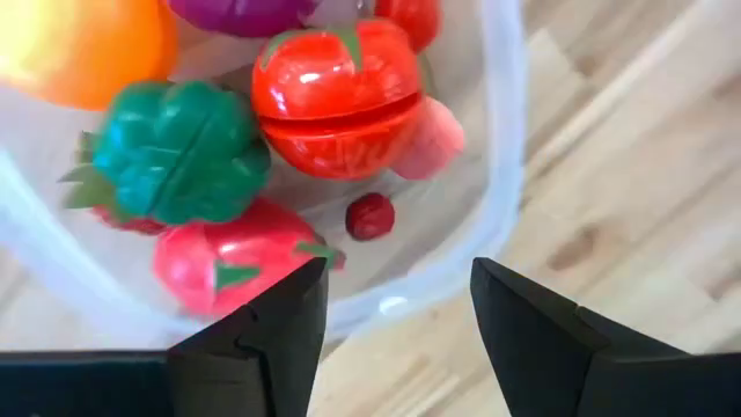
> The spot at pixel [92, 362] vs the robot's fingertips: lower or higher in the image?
lower
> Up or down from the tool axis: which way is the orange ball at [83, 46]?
up
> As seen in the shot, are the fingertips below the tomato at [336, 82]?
yes
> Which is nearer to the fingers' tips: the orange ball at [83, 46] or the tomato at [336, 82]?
the tomato
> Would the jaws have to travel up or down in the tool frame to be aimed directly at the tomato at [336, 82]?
up
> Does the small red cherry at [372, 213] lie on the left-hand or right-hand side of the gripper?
left
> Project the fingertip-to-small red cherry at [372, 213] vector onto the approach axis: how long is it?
roughly 5.6 cm
